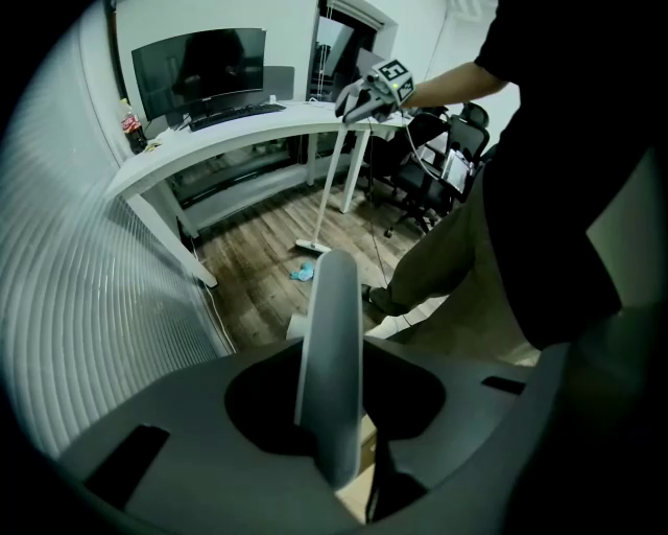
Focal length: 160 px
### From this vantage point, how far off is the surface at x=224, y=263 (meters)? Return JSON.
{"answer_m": 0.918}

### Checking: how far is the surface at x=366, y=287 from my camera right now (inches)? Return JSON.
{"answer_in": 37.3}

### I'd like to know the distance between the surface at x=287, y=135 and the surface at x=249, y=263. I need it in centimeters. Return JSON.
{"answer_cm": 76.1}

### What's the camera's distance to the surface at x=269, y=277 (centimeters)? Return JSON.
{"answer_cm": 92.7}

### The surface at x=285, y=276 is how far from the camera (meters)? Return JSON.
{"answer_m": 0.947}

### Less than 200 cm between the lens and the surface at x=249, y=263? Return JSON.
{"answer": true}

